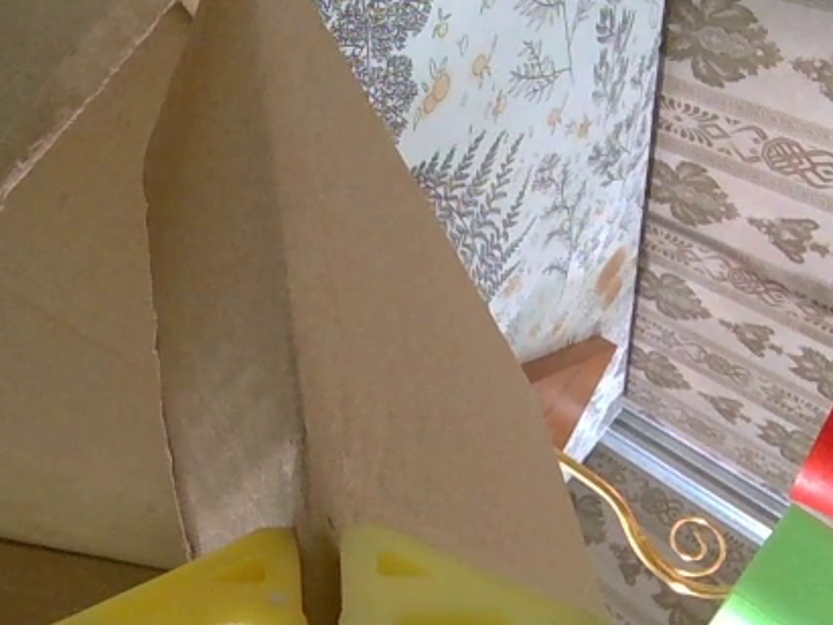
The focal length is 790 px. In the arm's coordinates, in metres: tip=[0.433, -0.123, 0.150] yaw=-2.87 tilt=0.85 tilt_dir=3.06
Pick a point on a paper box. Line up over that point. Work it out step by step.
Paper box: pixel (122, 301)
Going straight down, the gripper lands at: (270, 519)
Gap right in the picture: about 0.043 m, after correcting for the viewing angle (in raw pixels, the point is left of the landing spot)
Gap up in the picture: about -0.058 m, after correcting for the viewing angle (in raw pixels, the point is above the landing spot)
Picture right, in the arm's axes = (cos(yaw), sin(yaw)) = (cos(-2.87), sin(-2.87)) = (-0.963, -0.268)
Picture up, in the arm's axes = (-sin(yaw), cos(yaw)) = (0.268, -0.963)
Move = gap right * picture right + gap up * picture up = 0.043 * (-0.963, -0.268) + (-0.058) * (0.268, -0.963) = (-0.057, 0.044) m
Goal = tip + move = (0.433, -0.123) + (-0.057, 0.044) = (0.376, -0.079) m
Distance to move = sqrt((-0.057)^2 + 0.044^2) = 0.072 m
Lined up already (within 0.02 m)? 0.072 >= 0.02, so no
